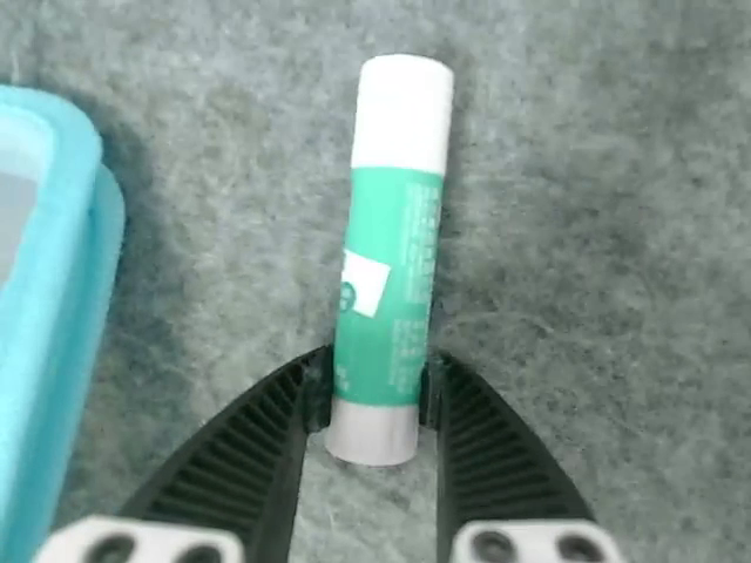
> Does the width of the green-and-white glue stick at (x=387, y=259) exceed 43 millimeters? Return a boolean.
False
